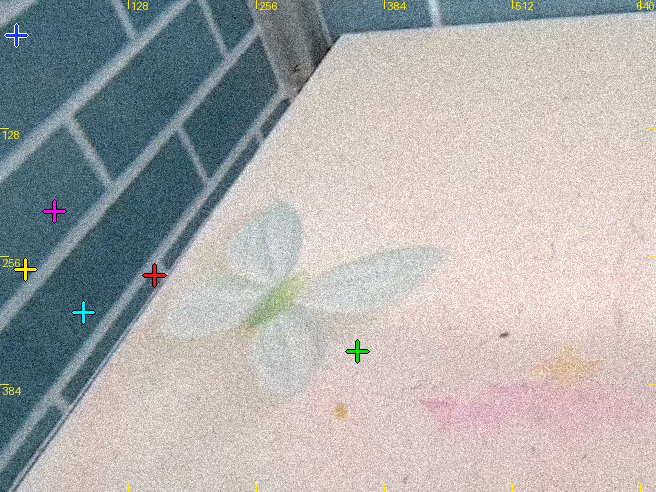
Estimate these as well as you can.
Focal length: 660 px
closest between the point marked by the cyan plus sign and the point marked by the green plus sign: the point marked by the green plus sign
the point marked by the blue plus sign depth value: 364 millimeters
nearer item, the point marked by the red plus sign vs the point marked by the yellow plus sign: the point marked by the yellow plus sign
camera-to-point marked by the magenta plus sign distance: 375 millimeters
